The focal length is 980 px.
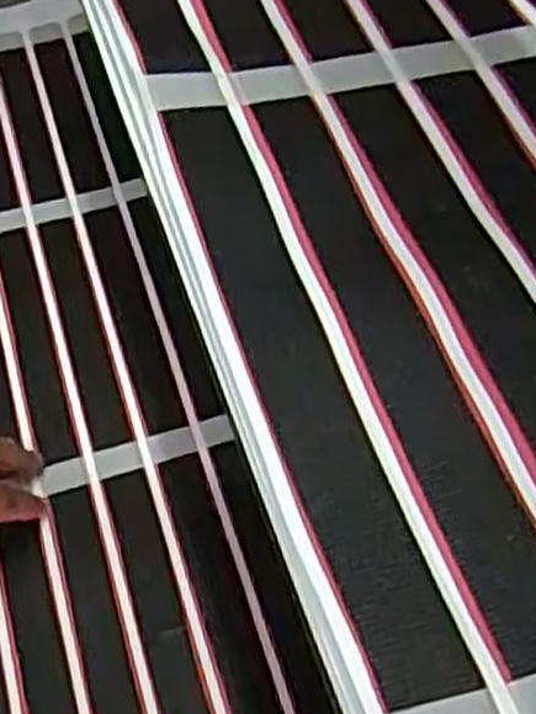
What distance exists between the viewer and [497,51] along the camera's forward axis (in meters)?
0.403

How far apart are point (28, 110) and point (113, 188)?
137 millimetres

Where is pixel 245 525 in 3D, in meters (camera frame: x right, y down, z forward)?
(-0.015, 0.100, 0.609)

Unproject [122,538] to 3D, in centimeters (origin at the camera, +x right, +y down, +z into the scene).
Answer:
(-9.0, 11.0, 61.3)

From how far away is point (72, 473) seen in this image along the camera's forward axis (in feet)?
2.014

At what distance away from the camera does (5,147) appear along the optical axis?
30.49 inches

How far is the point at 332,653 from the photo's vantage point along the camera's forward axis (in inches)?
10.69

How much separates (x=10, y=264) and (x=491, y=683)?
534mm

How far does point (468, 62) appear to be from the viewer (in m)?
0.388

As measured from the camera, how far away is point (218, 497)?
617 mm

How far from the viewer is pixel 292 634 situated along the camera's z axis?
1.920ft

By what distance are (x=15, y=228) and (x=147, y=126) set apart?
382 millimetres

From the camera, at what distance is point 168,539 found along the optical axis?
0.613 metres

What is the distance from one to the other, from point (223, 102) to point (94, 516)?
328mm

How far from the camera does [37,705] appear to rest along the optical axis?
55.1 cm

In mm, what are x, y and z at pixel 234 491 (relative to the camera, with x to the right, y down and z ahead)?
(-22, 81, 616)
